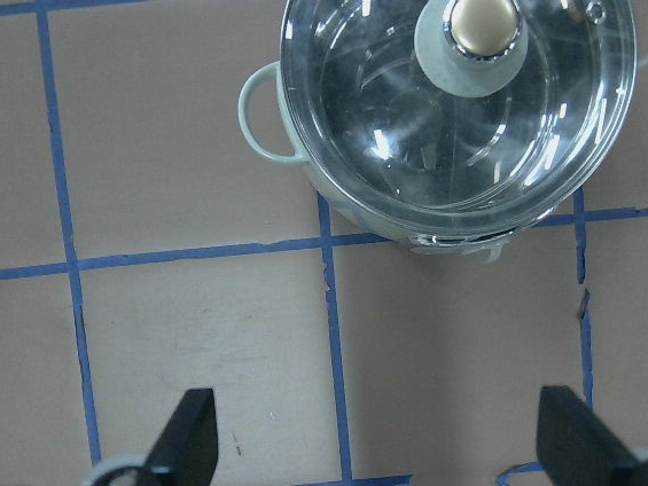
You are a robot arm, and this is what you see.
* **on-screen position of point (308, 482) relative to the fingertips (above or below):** below
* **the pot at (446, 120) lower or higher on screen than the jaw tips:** higher
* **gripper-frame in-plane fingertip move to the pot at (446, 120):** right by 7.3 cm / up by 10.4 cm
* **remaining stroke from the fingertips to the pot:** 32.2 cm
